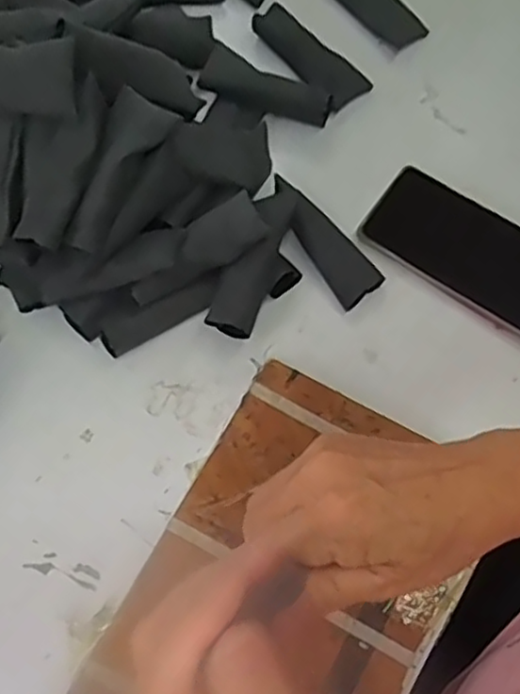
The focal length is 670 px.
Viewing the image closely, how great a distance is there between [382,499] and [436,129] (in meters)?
0.41

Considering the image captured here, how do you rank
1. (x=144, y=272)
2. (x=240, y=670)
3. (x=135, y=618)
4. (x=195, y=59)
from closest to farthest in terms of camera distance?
(x=240, y=670) → (x=135, y=618) → (x=144, y=272) → (x=195, y=59)

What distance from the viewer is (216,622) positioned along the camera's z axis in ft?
0.56

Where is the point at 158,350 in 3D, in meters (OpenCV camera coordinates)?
(-0.074, 0.006, 0.495)

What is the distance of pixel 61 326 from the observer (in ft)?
1.64

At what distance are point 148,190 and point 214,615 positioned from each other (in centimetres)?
35.1

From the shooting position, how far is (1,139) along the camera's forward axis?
44.4 centimetres

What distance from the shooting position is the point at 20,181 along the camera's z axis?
0.45 meters

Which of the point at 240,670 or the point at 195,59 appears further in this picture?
the point at 195,59

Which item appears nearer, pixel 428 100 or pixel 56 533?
pixel 56 533

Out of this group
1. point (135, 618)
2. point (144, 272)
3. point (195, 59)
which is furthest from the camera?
point (195, 59)

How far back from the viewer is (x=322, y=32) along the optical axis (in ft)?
1.99

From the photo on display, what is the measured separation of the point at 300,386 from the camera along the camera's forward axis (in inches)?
18.48

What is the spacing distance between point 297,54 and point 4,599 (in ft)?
1.57

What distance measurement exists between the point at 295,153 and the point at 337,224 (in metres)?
0.09

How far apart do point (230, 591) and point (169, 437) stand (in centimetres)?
29.4

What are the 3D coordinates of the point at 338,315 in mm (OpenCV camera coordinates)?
(59, -20, 508)

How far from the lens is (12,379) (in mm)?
482

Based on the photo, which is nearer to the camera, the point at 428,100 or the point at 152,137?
the point at 152,137

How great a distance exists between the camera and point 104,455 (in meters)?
0.47

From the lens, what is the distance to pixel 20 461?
0.46m

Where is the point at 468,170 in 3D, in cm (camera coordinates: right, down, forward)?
(16.2, -13.3, 54.4)

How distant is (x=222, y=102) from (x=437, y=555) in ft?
1.38
